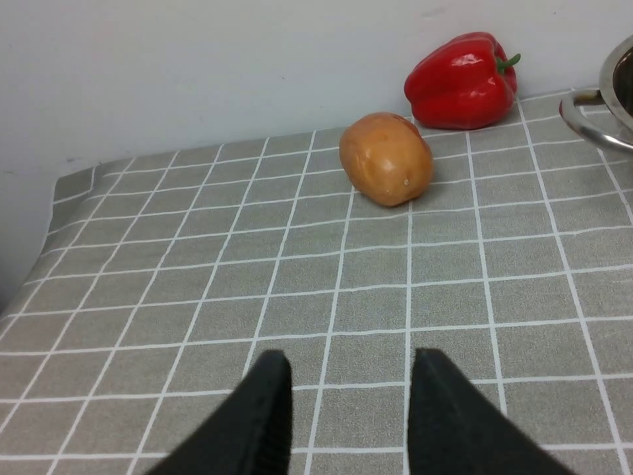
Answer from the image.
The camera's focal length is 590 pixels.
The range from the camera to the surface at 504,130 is 0.489 m.
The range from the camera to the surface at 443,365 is 0.106 m.
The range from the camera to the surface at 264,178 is 0.516 m.
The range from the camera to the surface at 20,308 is 0.439 m.
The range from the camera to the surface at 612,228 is 0.365 m.
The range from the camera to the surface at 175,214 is 0.499 m.
